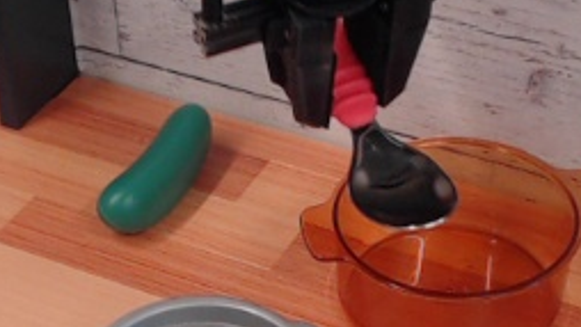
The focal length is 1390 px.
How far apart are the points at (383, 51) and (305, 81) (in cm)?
3.3
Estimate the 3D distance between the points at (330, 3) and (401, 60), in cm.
3.5
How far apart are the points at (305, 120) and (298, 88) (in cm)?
1.7
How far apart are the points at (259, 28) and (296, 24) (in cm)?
1.4
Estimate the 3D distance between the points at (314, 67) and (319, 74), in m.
0.004
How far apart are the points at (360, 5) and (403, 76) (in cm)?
3.3
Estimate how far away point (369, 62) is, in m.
0.468
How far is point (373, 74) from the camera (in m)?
0.467
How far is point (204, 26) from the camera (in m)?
0.416
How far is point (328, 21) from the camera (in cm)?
42.0
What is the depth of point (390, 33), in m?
0.444
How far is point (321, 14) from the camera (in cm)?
42.0
